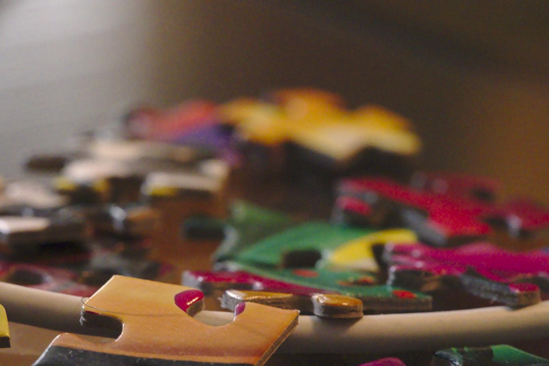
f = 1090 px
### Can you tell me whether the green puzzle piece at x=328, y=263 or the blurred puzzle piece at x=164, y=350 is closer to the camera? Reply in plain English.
It looks like the blurred puzzle piece is nearer.

